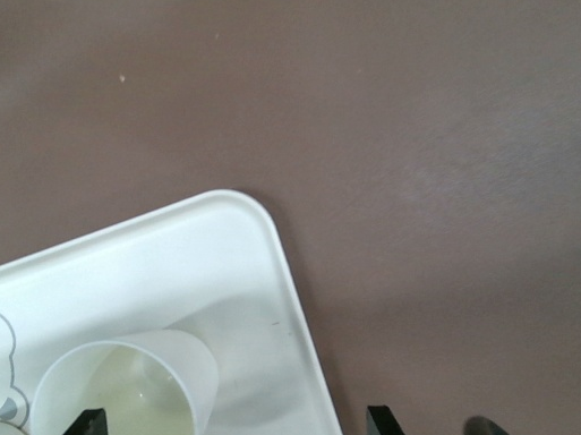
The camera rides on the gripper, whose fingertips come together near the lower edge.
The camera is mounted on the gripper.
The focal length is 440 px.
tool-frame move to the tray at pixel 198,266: 28 millimetres to the left, 40 millimetres up, 107 millimetres forward
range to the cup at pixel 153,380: 267 millimetres
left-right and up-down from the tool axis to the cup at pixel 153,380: 57 millimetres to the left, 29 millimetres down
